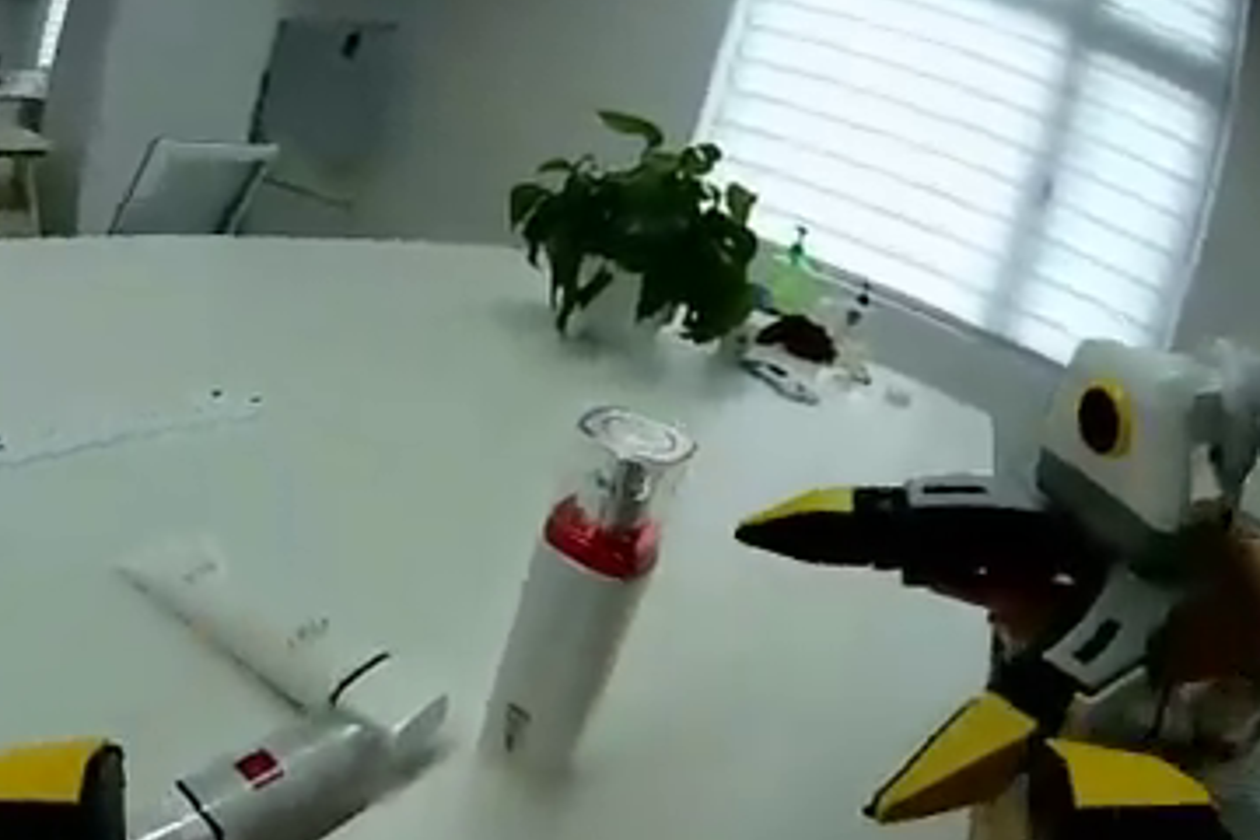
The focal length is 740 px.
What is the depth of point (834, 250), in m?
2.39
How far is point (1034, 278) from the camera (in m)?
2.07
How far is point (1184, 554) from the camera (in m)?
0.18
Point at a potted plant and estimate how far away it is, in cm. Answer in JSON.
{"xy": [652, 236], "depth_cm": 95.2}
